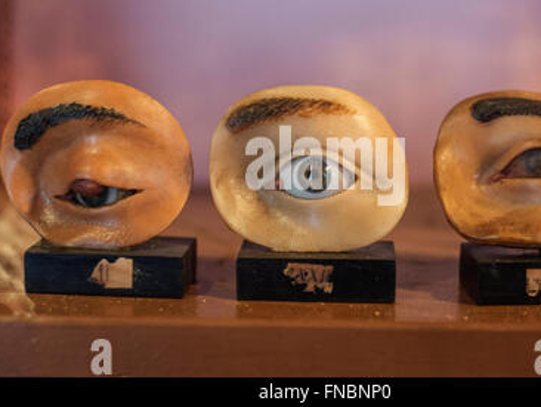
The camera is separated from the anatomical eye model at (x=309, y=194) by 0.485 m.
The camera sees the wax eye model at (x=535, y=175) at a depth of 0.489 m.
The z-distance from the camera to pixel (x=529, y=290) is 0.486 m.
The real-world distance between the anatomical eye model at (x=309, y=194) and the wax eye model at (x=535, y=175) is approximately 0.086 m.
